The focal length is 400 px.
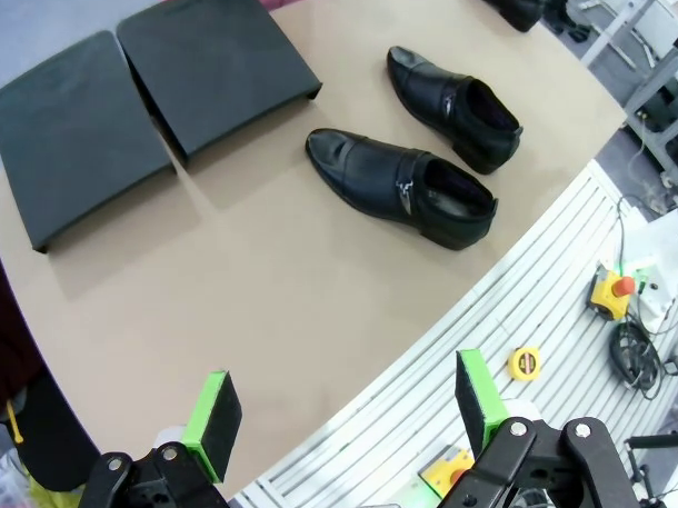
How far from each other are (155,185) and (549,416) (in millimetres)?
773

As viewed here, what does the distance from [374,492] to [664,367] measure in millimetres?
722

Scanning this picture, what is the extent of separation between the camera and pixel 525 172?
630mm

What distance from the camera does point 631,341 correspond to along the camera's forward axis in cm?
69.2

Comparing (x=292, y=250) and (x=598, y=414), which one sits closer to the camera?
(x=292, y=250)

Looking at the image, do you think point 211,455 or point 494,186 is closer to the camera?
point 211,455

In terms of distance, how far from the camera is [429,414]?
2.026 ft

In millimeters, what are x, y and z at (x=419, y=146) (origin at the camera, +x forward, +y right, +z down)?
(606, 125, -168)

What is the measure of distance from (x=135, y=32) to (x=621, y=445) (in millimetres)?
1161

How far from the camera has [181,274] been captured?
48.5 centimetres

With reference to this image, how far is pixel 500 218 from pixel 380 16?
0.454 m

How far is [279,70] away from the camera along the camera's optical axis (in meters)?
0.523

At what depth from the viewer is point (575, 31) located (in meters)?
2.329

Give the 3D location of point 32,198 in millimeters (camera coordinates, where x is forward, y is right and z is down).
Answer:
(403, -386, -71)

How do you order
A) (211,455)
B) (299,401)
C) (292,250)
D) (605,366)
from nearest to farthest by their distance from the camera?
(211,455)
(299,401)
(292,250)
(605,366)

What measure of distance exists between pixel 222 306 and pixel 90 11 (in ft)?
7.055

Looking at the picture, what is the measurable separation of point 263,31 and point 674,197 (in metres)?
2.744

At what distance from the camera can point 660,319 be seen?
2.365 feet

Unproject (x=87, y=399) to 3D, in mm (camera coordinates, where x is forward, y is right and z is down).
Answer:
(413, -314, 180)

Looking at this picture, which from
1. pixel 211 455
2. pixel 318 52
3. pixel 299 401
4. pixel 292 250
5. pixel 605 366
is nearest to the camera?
pixel 211 455

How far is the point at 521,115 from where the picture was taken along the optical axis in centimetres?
67.4

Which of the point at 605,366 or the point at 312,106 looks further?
the point at 605,366

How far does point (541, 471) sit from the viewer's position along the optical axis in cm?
8.8
